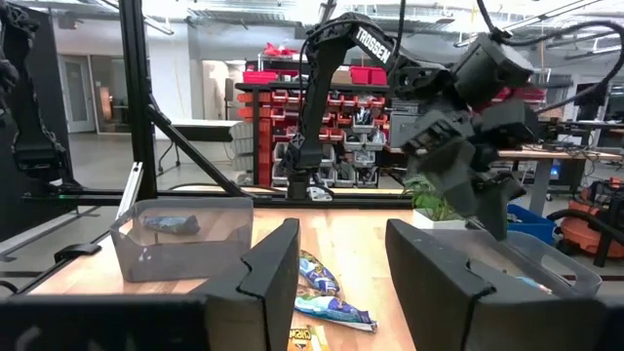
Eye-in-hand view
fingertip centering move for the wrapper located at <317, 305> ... 1 cm left, 22 cm down
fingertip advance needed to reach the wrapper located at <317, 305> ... 20 cm
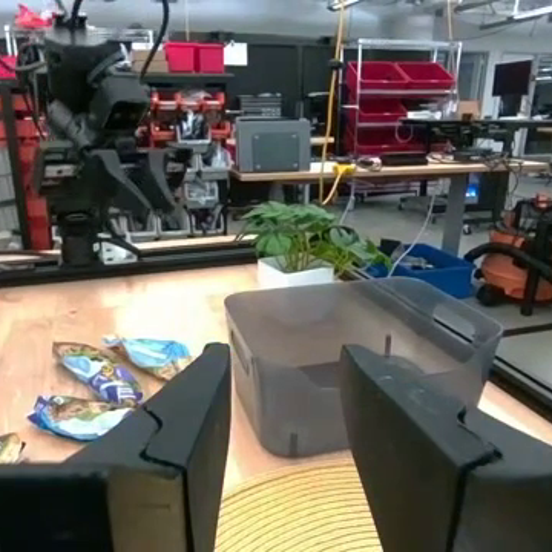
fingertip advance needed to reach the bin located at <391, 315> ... 35 cm
